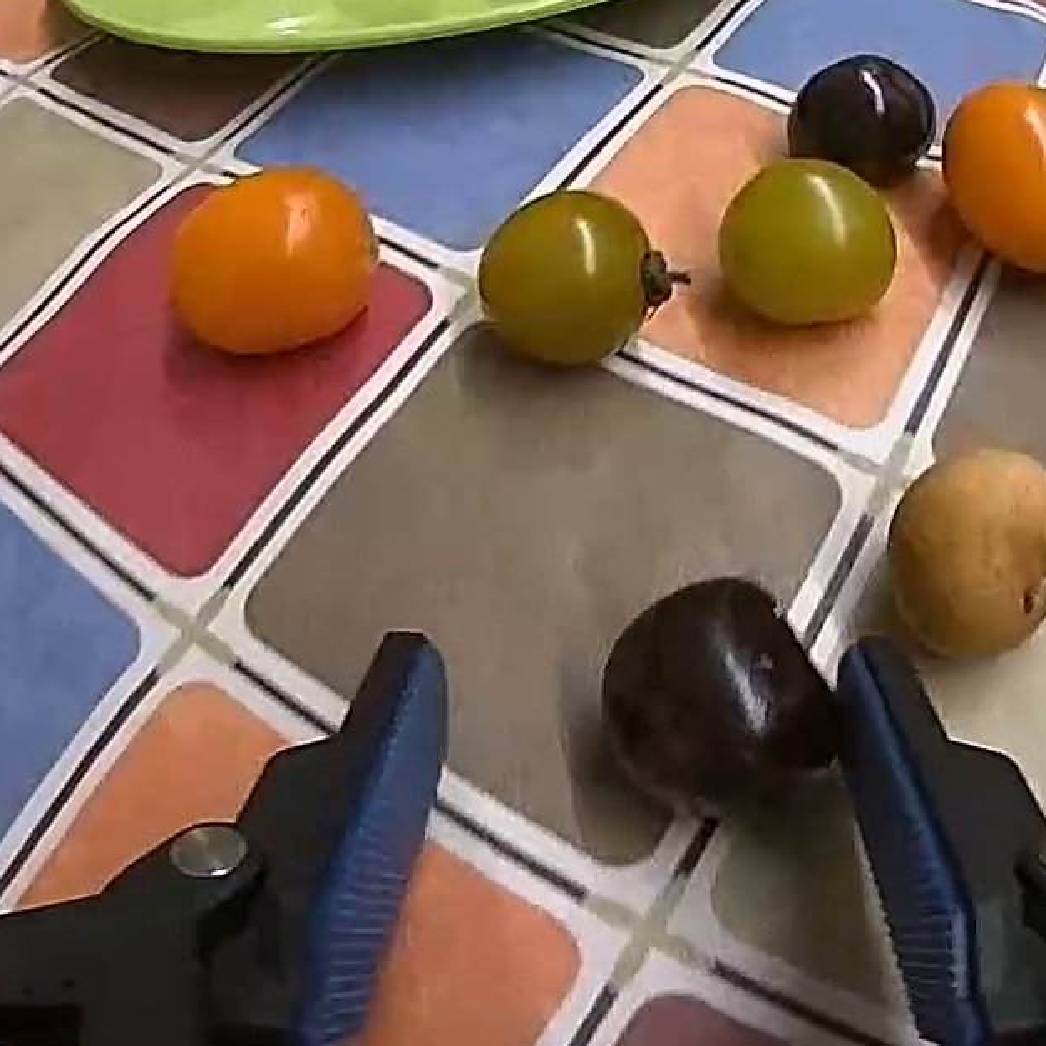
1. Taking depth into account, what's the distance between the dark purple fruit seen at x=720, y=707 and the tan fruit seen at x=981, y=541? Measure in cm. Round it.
4 cm.
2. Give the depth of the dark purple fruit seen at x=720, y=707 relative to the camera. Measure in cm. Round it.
11 cm.
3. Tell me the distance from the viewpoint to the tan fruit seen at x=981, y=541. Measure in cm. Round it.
12 cm.
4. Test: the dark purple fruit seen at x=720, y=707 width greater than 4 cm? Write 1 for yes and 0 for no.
0
